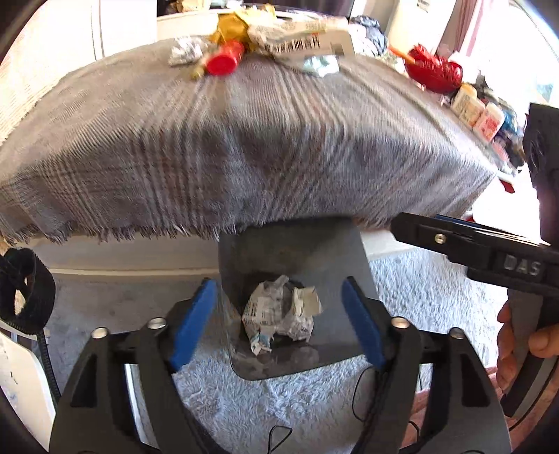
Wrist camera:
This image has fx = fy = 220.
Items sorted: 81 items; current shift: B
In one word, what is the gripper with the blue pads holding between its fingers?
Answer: Nothing
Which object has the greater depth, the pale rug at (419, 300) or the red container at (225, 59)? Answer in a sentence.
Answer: The pale rug is more distant.
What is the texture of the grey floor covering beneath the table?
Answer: It has a speckled, carpet-like texture.
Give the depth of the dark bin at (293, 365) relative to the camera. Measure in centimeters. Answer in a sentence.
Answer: It's about 19.6 cm away.
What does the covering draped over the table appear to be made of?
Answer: It appears to be made of woven fabric.
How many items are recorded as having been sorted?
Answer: 81 items
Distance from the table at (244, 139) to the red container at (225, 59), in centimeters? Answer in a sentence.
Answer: My estimate is 11.9 cm.
